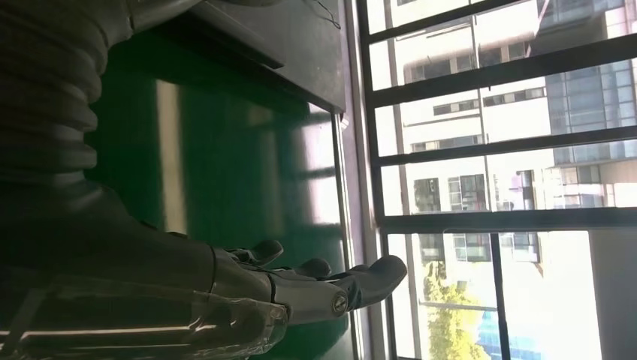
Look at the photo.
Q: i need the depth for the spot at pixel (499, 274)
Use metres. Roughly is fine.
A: 1.66m.
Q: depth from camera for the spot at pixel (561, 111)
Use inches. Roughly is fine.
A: 59in.
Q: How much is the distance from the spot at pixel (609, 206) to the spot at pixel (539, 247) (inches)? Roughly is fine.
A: 13in.
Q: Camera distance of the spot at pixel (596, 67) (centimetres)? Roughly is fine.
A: 142cm.
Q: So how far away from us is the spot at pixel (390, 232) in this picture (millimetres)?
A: 1930mm.
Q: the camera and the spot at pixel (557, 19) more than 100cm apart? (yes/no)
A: Yes.
